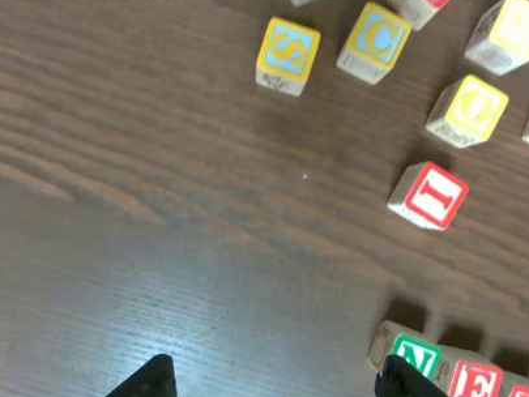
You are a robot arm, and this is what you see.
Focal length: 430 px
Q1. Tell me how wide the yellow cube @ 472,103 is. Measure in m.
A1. 0.037 metres

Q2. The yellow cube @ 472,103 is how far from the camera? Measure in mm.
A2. 244 millimetres

